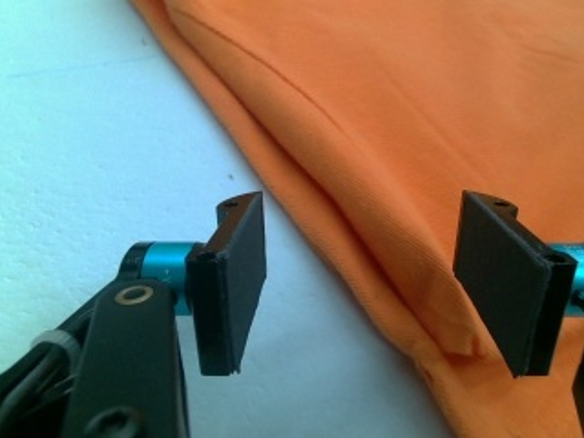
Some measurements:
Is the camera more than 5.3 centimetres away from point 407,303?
Yes.
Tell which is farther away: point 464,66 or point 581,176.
Point 464,66.
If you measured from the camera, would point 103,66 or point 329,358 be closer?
Point 329,358.
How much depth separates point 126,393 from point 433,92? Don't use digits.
Fourteen centimetres.
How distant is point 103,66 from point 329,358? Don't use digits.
Fifteen centimetres.
